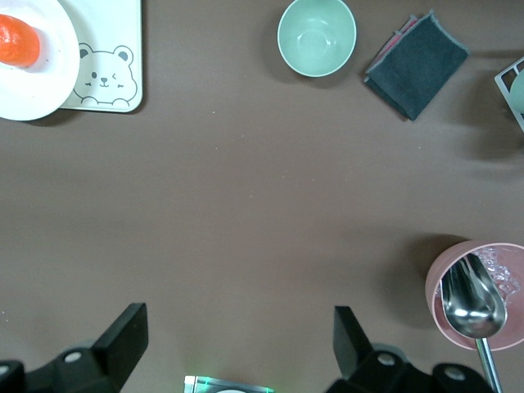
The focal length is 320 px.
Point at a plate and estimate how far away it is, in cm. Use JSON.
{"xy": [33, 90], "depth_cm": 55.9}
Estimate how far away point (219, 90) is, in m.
0.556
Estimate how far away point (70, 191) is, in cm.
59.8
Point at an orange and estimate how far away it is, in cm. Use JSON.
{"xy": [19, 37], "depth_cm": 49.2}
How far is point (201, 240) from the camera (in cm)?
61.5
